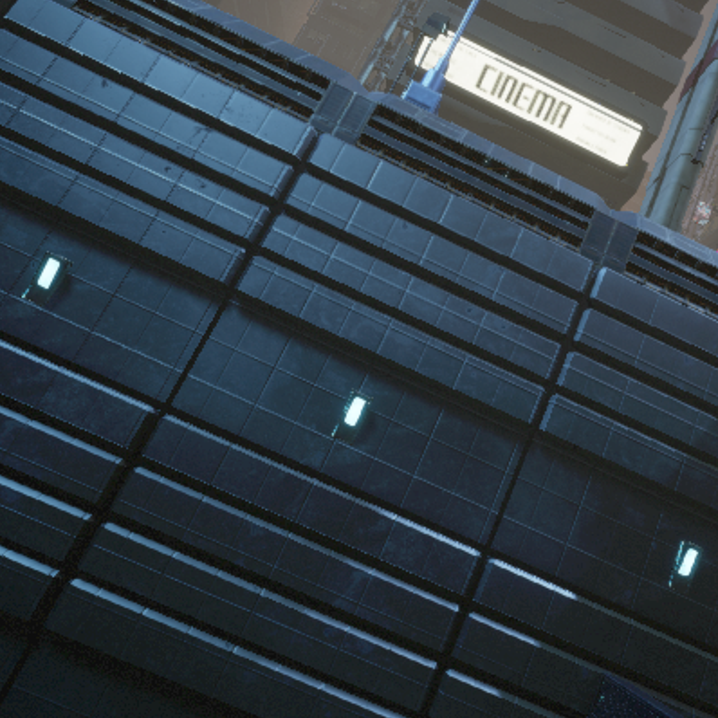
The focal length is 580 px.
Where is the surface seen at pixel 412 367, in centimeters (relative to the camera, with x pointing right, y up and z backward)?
(100, -16, -1030)

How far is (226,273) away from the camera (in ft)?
35.0

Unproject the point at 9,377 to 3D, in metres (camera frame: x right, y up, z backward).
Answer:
(-5.50, -0.34, -10.17)

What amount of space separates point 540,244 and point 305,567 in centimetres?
727

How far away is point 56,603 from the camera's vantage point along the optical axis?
9.37m

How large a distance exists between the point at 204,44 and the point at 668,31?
24.9m

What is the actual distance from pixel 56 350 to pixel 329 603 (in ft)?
20.3

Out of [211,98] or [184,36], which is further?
[184,36]

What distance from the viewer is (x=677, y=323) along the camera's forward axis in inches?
417

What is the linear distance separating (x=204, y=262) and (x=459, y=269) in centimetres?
455

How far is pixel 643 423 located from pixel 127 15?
12755 millimetres

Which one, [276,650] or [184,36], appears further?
[184,36]

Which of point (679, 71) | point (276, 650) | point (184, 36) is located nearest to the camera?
point (276, 650)

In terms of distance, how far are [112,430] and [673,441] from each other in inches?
387

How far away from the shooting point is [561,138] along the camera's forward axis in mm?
24336

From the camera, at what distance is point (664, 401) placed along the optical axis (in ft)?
33.4

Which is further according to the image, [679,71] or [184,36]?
[679,71]

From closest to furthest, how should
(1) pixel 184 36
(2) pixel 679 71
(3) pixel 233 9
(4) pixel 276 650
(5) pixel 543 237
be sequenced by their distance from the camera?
(4) pixel 276 650
(5) pixel 543 237
(1) pixel 184 36
(2) pixel 679 71
(3) pixel 233 9

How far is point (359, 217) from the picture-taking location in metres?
11.0

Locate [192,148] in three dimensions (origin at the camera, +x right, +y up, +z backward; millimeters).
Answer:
(-2935, 3800, -11262)

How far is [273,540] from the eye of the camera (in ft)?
31.3

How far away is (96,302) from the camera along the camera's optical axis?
10.7 meters

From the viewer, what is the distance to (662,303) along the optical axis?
35.0 ft
